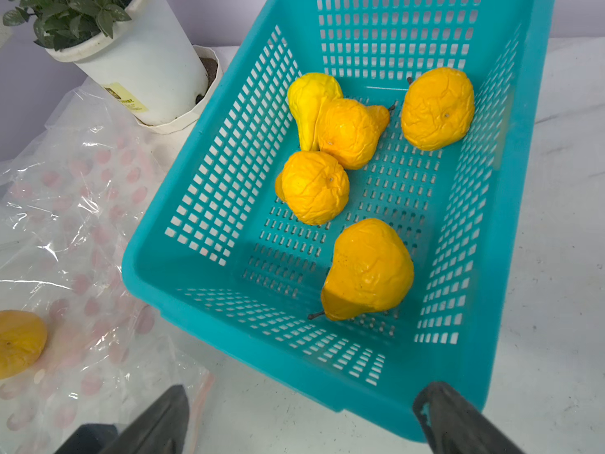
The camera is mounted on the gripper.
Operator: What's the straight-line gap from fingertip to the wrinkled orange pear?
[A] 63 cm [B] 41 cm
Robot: [B]
